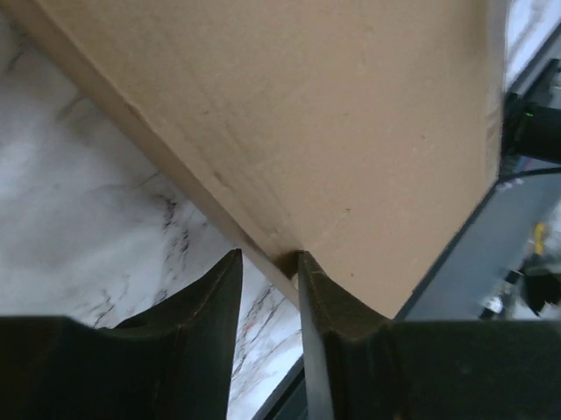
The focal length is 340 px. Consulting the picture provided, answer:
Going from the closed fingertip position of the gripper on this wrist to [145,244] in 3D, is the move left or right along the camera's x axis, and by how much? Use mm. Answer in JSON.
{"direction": "left", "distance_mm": 60}

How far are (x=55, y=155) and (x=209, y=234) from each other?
3.27 inches

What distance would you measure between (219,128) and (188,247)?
0.098 metres

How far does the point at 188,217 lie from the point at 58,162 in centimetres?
6.3

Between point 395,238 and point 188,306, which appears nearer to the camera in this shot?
point 188,306

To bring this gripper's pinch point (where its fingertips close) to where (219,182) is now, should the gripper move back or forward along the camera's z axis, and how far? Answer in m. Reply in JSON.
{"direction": "back", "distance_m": 0.041}

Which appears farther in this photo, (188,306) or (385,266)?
(385,266)

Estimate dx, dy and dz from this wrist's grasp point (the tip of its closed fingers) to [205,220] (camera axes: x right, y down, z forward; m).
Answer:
(-0.035, -0.016, 0.035)

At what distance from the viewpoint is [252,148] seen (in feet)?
0.361

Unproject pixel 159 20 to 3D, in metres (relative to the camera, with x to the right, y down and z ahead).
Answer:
(-0.030, -0.047, 0.082)

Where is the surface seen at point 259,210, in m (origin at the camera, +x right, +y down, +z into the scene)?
(-0.008, -0.001, 0.122)

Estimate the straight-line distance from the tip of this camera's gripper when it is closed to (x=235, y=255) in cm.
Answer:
2.0

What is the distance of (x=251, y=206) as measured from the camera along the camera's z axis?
119 millimetres

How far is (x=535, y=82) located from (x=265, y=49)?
1.565 ft

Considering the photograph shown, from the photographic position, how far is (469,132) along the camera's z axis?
20.7cm

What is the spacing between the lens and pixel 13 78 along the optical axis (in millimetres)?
111

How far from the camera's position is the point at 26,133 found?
4.68 inches

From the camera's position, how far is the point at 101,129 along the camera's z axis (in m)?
0.134

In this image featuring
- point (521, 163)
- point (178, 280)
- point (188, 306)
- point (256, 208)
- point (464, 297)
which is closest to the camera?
point (188, 306)

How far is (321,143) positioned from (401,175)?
0.065 metres

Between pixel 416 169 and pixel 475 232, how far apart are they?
15.33 inches

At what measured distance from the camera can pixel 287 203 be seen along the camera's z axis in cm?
13.0

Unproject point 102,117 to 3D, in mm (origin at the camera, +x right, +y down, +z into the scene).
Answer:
(-70, -38, 132)

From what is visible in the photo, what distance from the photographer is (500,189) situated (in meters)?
0.506

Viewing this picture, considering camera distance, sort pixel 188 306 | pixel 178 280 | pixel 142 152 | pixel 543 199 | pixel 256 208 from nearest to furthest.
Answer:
pixel 188 306
pixel 256 208
pixel 142 152
pixel 178 280
pixel 543 199

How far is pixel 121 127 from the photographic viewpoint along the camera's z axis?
135mm

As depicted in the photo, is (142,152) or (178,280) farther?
(178,280)
